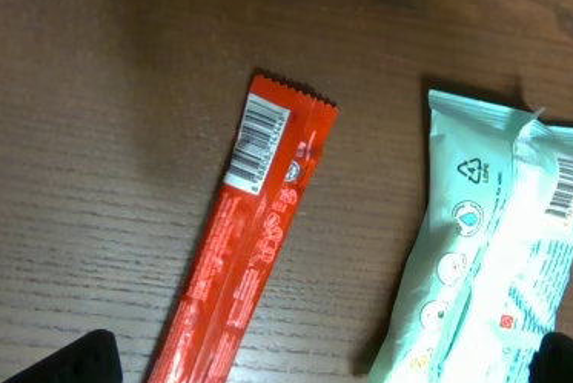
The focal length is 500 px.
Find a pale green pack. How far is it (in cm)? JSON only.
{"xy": [518, 169], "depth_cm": 18.3}
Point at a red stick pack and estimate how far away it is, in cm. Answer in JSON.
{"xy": [284, 126], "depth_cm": 17.9}
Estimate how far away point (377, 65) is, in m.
0.190
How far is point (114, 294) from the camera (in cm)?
18.4
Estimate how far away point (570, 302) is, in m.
0.228
